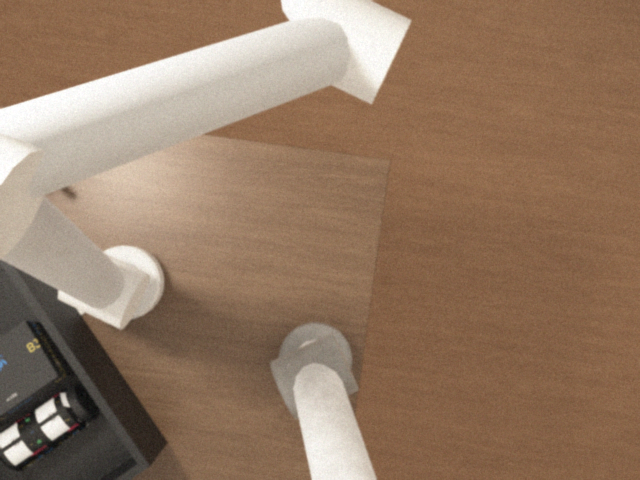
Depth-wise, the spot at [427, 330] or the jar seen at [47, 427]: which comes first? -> The jar seen at [47, 427]
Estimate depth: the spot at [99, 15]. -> About 6.8 feet
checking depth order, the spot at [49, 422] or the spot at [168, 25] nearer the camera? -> The spot at [49, 422]
